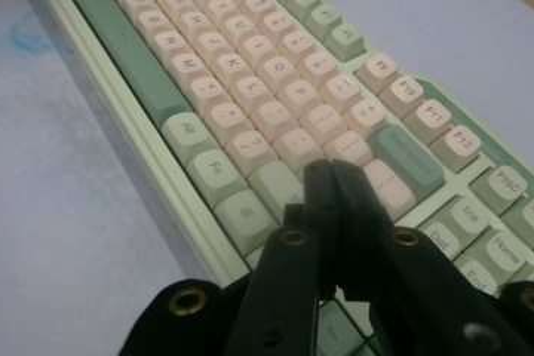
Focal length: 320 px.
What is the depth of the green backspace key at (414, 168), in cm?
14.2
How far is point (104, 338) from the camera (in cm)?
11.8
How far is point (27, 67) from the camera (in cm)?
17.5
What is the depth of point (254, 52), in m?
0.17
